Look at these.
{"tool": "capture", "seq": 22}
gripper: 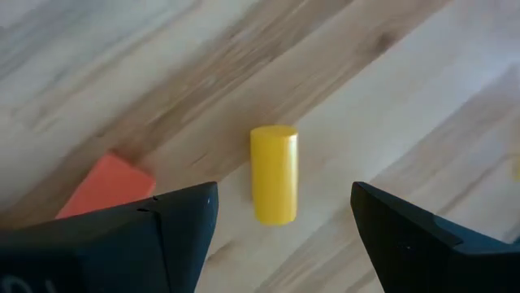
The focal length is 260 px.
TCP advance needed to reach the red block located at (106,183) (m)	0.022
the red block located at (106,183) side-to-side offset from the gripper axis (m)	left 0.089
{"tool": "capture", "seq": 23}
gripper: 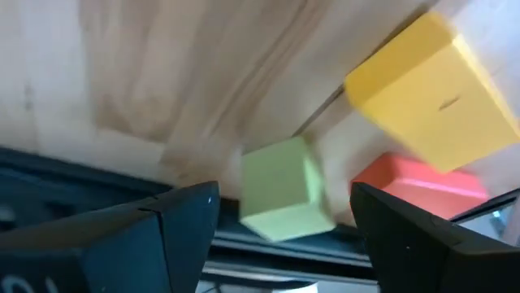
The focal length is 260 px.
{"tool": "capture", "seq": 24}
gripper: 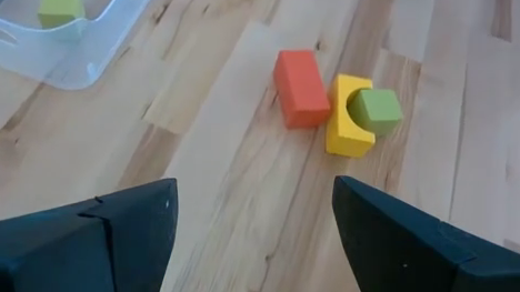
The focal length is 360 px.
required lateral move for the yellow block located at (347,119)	right
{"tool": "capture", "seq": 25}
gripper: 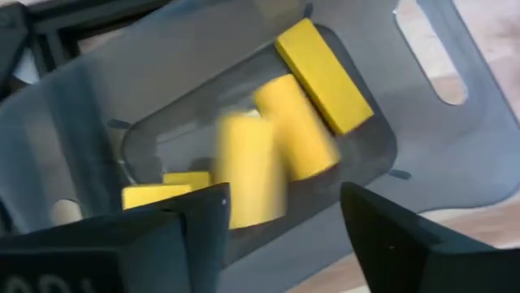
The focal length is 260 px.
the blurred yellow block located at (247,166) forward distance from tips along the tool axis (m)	0.038
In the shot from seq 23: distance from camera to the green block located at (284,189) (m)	0.106
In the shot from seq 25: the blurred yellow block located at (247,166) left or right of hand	left
